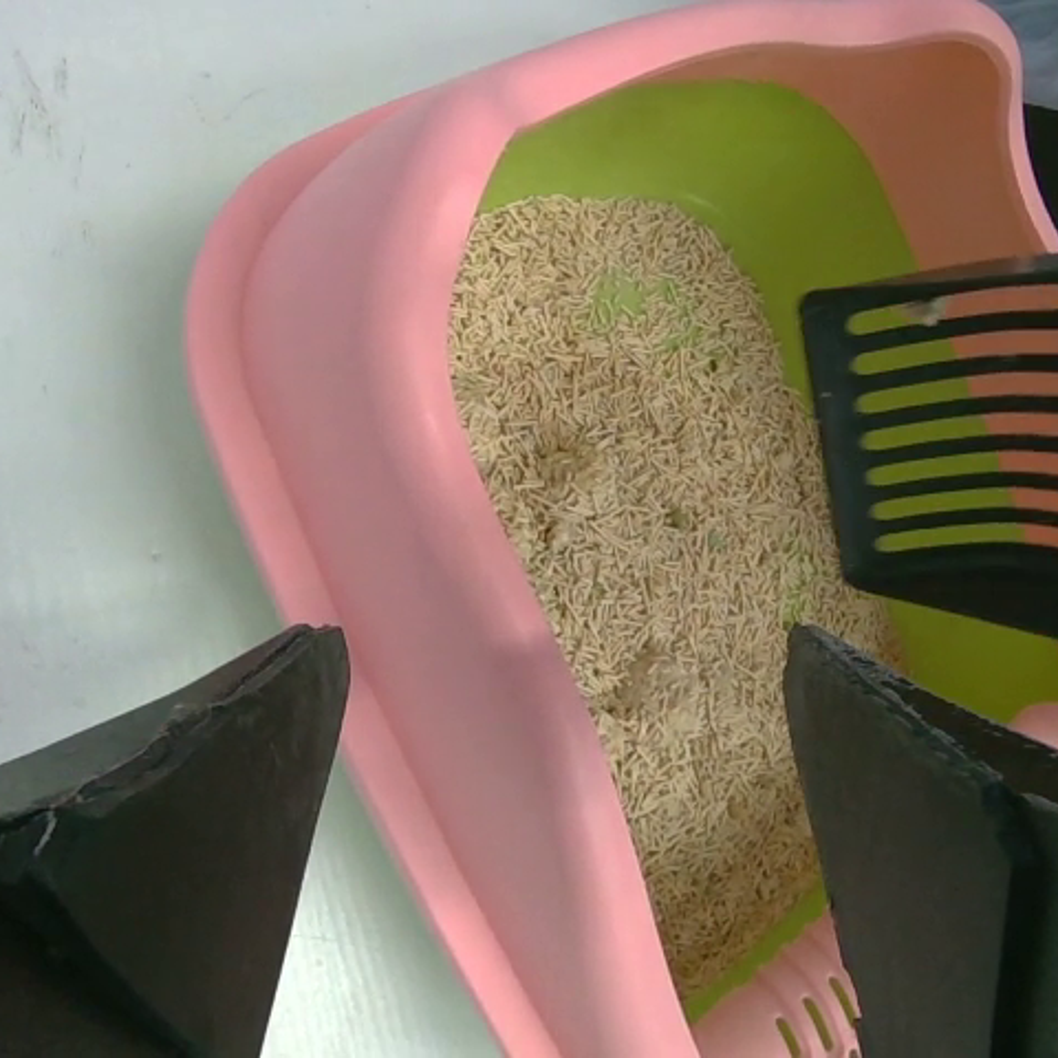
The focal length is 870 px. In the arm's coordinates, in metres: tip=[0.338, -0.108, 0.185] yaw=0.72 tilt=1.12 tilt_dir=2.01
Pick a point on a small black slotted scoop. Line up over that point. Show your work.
Small black slotted scoop: at (977, 452)
Spot straight below the gripper: (495, 647)
Gap right in the picture ~ 0.128 m
Gap up in the picture ~ 0.052 m
Picture right, in the arm's axes = (cos(yaw), sin(yaw)) = (cos(0.72), sin(0.72)) = (0.752, 0.659)
Picture up, in the arm's axes = (-sin(yaw), cos(yaw)) = (-0.659, 0.752)
Move = gap right * picture right + gap up * picture up = 0.128 * (0.752, 0.659) + 0.052 * (-0.659, 0.752) = (0.062, 0.123) m
Goal = tip + move = (0.338, -0.108) + (0.062, 0.123) = (0.400, 0.015) m
Length of the move = sqrt(0.062**2 + 0.123**2) = 0.138 m
Already lined up (within 0.02 m)? 0.138 >= 0.02, so no
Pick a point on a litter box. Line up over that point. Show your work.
Litter box: at (845, 137)
Spot straight below the gripper: (495, 647)
Gap right in the picture ~ 0.153 m
Gap up in the picture ~ 0.189 m
Picture right, in the arm's axes = (cos(yaw), sin(yaw)) = (cos(0.72), sin(0.72)) = (0.752, 0.659)
Picture up, in the arm's axes = (-sin(yaw), cos(yaw)) = (-0.659, 0.752)
Move = gap right * picture right + gap up * picture up = 0.153 * (0.752, 0.659) + 0.189 * (-0.659, 0.752) = (-0.009, 0.243) m
Goal = tip + move = (0.338, -0.108) + (-0.009, 0.243) = (0.329, 0.135) m
Length of the move = sqrt((-0.009)**2 + 0.243**2) = 0.243 m
Already lined up (within 0.02 m)? 0.243 >= 0.02, so no
